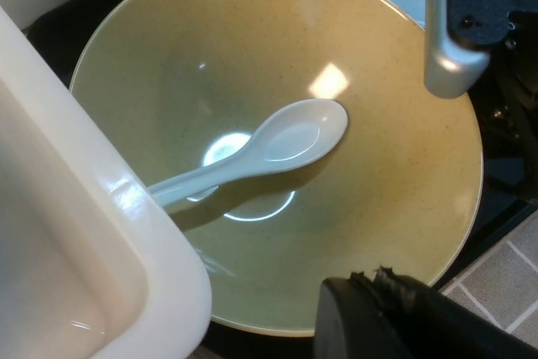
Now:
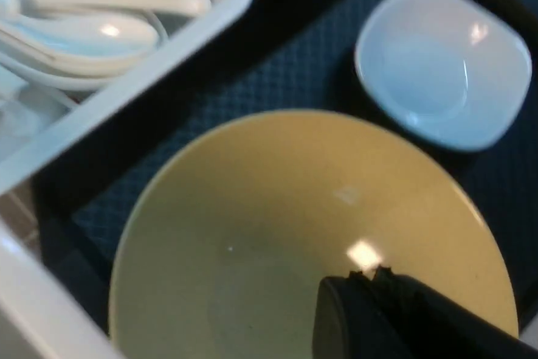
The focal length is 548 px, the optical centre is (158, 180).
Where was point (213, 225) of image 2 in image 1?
[191, 77]
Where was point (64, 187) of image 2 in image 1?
[61, 47]
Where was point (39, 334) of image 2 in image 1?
out of view
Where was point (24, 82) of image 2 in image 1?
out of view
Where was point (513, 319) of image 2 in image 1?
[478, 160]
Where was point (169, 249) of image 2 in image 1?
[142, 81]
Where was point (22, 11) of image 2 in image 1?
out of view
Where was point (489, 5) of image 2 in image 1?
out of view
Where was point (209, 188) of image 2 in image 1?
[188, 34]
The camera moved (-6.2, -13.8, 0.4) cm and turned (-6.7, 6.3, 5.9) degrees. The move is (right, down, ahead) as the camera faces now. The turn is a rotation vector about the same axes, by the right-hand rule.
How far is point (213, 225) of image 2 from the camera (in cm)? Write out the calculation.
Match in image 1: (191, 77)
Lens distortion: small
Without the rotation = (191, 77) rotated by (6.7, -6.3, -5.9) degrees = (116, 9)
Shift in y = 9 - 225 = -216 px
Pixels from centre = 9 - 180 = -171 px
Depth = (focal length * move down - pixels from centre * move ahead) / shift = (548 * (-13.8) - (-171) * 0.4) / (-216) = (-7562.4 - (-68.4)) / (-216) = -7494 / (-216) = 34.7 cm
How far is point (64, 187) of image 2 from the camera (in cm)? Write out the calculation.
Match in image 1: (61, 47)
Lens distortion: small
Without the rotation = (61, 47) rotated by (6.7, -6.3, -5.9) degrees = (-25, -13)
Shift in y = -13 - 187 = -200 px
Pixels from centre = -13 - 180 = -193 px
Depth = (focal length * move down - pixels from centre * move ahead) / shift = (548 * (-13.8) - (-193) * 0.4) / (-200) = (-7562.4 - (-77.2)) / (-200) = -7485.2 / (-200) = 37.4 cm
